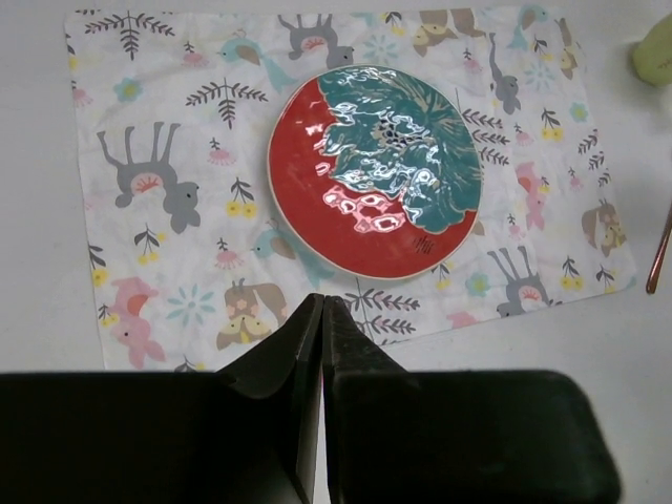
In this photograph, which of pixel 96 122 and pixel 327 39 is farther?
pixel 327 39

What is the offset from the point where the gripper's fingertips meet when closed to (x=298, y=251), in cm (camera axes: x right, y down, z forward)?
(-3.2, -2.2, 23.8)

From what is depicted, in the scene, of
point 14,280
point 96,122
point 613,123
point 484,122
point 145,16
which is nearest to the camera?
point 14,280

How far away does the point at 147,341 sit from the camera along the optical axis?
0.348 m

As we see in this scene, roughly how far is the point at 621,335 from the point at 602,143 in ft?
0.737

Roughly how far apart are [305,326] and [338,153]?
0.316 metres

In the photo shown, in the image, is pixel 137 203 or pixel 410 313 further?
pixel 410 313

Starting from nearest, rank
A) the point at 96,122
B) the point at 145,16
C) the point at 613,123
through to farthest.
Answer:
the point at 96,122 < the point at 145,16 < the point at 613,123

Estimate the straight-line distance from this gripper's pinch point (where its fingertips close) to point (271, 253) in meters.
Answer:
0.239

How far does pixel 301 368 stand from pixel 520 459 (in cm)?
5.9

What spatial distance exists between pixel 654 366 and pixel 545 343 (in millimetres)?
143

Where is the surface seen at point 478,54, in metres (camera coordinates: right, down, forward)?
(0.158, -0.232, 0.463)

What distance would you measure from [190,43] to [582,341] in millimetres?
506

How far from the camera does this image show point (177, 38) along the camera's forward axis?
1.281ft

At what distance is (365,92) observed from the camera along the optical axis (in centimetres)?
41.2

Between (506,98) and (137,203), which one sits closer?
(137,203)

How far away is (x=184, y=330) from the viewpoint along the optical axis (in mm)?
356

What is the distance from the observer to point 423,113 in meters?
0.422

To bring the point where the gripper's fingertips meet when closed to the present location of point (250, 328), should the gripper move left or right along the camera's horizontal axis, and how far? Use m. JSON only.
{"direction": "left", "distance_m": 0.073}

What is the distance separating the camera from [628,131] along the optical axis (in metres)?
0.495

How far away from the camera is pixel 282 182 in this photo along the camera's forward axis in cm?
37.4

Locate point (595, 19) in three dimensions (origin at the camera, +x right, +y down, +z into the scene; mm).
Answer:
(323, -300, 511)

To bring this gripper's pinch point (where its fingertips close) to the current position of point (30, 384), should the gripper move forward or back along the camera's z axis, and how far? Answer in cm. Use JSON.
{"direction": "back", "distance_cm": 11.6}

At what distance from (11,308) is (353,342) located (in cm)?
35.6

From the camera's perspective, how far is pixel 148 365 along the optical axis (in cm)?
34.6

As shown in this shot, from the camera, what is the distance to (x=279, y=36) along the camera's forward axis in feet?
1.358

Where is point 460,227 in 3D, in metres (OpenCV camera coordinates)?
(0.120, -0.030, 0.405)
